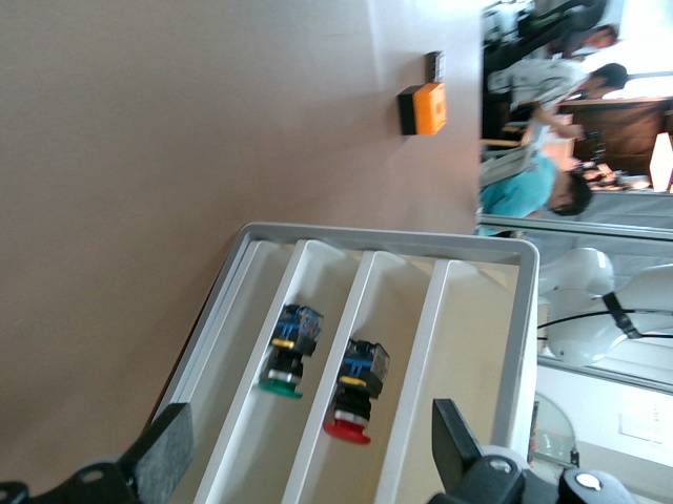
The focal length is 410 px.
[INFO] green-capped switch in frame: yes
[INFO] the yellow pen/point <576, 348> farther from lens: no yellow pen in view
[INFO] distance camera to the red-capped button (cm): 32
[INFO] depth reading for point <18, 387> (cm): 27
[INFO] farther from lens, point <176, 139> or point <1, 166>: point <176, 139>
